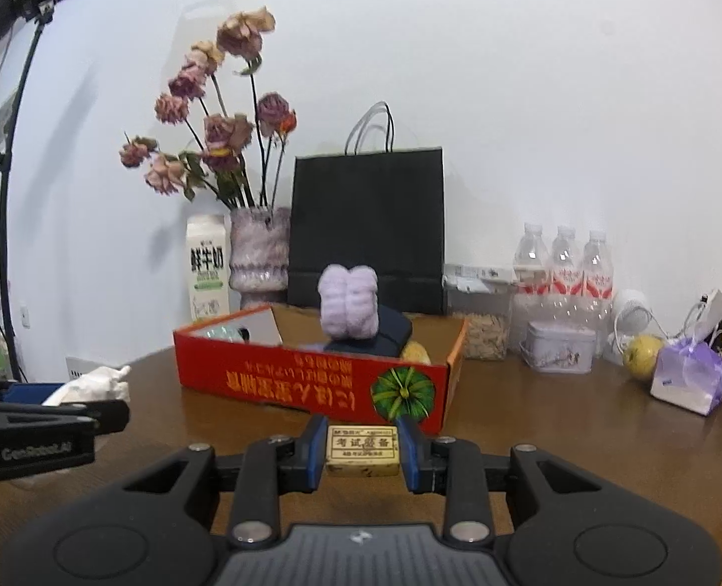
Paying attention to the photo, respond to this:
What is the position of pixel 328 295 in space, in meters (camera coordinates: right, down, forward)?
(-0.031, 0.003, 0.359)

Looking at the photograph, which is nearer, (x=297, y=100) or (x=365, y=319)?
(x=365, y=319)

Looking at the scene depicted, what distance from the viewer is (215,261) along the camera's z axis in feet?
2.013

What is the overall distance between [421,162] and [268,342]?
0.372 metres

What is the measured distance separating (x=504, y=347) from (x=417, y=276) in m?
0.177

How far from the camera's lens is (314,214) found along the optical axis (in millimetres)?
600

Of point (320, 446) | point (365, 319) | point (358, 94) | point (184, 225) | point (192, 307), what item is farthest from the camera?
point (184, 225)

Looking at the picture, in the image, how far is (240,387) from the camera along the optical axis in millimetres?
382

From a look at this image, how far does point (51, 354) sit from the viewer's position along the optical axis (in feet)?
3.383

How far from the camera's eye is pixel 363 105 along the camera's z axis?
26.14 inches

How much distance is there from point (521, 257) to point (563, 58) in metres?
0.435

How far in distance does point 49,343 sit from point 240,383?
4.063ft

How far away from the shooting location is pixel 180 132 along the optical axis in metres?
0.783

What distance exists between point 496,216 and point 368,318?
0.398 m

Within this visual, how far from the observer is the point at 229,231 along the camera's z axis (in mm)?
641

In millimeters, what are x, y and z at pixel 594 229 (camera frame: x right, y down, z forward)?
(426, -129, 577)

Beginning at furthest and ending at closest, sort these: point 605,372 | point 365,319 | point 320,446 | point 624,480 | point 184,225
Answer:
point 184,225 → point 605,372 → point 365,319 → point 624,480 → point 320,446

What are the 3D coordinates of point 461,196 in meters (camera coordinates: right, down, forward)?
(0.180, -0.177, 0.639)

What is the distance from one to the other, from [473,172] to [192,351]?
0.543 metres

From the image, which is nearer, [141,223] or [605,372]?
[605,372]

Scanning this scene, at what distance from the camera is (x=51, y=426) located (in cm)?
8.7

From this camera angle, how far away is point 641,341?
43.0 centimetres

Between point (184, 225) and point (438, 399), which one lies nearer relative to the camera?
point (438, 399)
